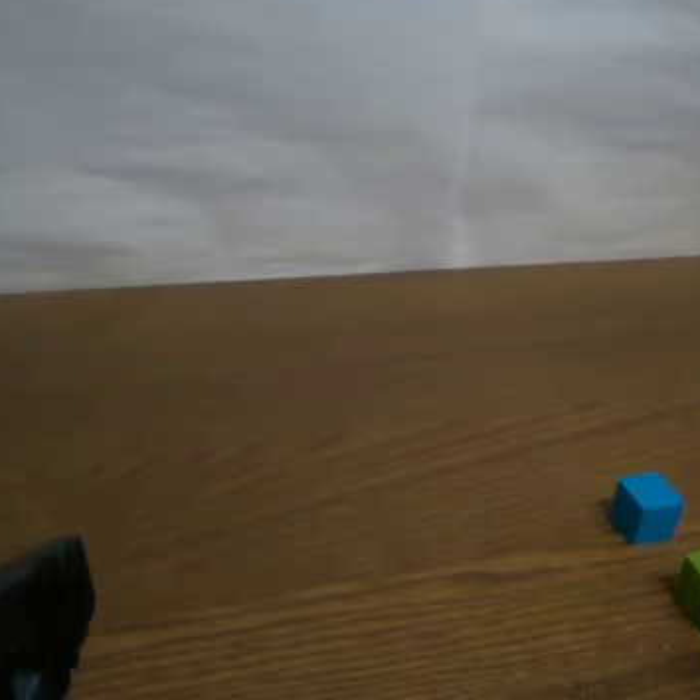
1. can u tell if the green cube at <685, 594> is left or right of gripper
For the green cube at <685, 594>, it's right.
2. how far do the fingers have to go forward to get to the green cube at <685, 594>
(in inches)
6.5 in more.
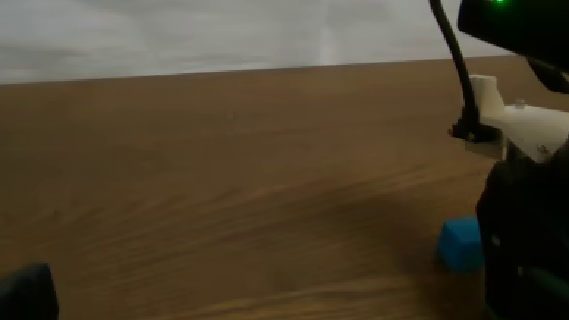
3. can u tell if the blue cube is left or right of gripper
For the blue cube, it's right.
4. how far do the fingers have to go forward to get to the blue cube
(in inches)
8.2 in more.
